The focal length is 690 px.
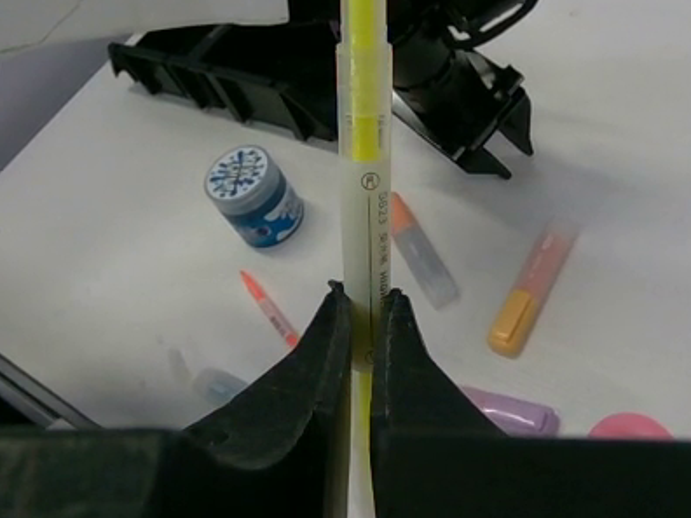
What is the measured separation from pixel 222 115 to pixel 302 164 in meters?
0.15

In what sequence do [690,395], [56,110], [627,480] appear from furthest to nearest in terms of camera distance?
[56,110] > [690,395] > [627,480]

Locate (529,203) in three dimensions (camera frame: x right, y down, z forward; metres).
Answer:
(0.151, -0.046, 0.552)

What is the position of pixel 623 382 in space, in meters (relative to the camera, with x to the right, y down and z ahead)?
(0.185, 0.082, 0.447)

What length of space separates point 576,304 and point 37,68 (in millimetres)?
753

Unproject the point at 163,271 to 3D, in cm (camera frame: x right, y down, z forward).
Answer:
(-17.2, 1.1, 66.4)

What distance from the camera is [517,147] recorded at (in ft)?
1.79

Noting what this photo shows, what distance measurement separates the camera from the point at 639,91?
573mm

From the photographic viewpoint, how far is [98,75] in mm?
910

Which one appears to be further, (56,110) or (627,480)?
(56,110)

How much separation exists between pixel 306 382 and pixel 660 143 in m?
0.52

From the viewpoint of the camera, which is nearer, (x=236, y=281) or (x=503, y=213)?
(x=503, y=213)

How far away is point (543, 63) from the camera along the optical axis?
632mm

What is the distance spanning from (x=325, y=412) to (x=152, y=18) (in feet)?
1.13

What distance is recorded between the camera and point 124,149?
2.611 feet

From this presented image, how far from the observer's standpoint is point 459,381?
1.614 feet

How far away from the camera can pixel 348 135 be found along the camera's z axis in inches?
5.07

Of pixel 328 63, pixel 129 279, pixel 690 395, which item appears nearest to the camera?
pixel 690 395

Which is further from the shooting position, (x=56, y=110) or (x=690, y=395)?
(x=56, y=110)

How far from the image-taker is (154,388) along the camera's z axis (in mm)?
590

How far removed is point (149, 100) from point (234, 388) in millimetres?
434

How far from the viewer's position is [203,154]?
29.04 inches

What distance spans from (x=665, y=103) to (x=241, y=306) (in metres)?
0.40
